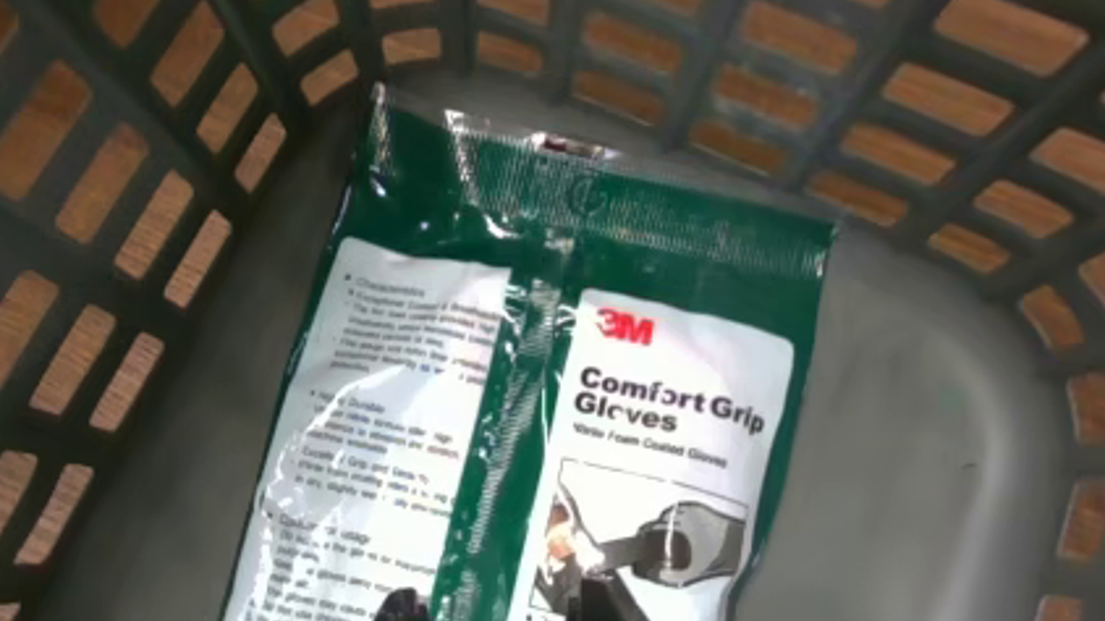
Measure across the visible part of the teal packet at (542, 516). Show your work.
Physical size ~ 13.1 cm
Endpoints: (270, 441), (744, 573)
Size in pixels = sqrt((744 - 270)**2 + (573 - 441)**2) = 492 px
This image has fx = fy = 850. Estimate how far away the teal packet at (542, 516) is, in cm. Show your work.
Depth = focal length * physical size / size in pixels = 850 * 13.1 / 492 = 22.6 cm
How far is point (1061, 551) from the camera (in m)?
0.21
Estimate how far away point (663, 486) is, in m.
0.23
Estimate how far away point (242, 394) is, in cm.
23.3
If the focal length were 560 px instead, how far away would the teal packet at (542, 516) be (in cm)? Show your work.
Depth = focal length * physical size / size in pixels = 560 * 13.1 / 492 = 14.9 cm
